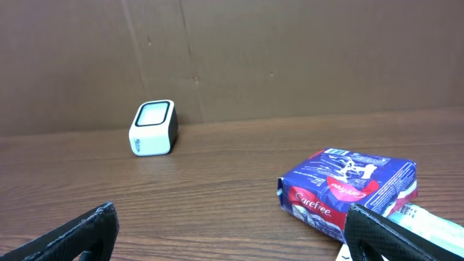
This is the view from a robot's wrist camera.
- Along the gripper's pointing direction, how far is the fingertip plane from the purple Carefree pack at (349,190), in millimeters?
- 138mm
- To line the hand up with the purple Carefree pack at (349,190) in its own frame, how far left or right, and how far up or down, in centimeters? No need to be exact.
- right 13cm, down 10cm
